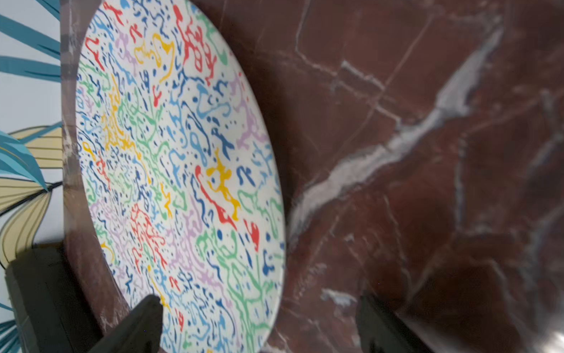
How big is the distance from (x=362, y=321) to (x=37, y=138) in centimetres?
44.9

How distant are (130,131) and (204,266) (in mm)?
115

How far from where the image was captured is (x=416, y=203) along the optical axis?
0.09 meters

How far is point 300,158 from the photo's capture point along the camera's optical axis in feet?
0.36

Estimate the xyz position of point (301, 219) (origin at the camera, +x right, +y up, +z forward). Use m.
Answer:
(0.008, -0.019, 0.115)

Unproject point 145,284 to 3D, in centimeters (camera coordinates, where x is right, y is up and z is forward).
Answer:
(-13.0, -9.6, 21.9)

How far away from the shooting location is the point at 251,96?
0.323 feet

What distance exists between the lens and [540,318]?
7.8 centimetres

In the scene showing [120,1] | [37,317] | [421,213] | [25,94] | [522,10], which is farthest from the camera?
[37,317]

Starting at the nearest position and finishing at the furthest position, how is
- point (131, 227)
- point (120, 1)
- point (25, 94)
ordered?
point (120, 1)
point (131, 227)
point (25, 94)

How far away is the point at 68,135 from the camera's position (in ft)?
0.93

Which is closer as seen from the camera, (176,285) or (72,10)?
(176,285)

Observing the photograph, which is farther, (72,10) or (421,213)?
(72,10)

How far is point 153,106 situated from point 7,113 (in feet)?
0.95

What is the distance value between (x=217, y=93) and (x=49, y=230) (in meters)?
0.51

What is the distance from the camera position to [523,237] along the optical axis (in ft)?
0.25

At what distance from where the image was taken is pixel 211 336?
16.7 cm

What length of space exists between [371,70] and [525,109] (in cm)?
4.2

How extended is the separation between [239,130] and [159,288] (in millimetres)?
168

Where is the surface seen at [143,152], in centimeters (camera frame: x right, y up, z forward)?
(-10.7, 1.8, 17.5)

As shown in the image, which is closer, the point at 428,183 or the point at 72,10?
the point at 428,183

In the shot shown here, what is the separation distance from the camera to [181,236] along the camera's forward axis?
0.547 feet

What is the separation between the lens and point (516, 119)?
0.07 m
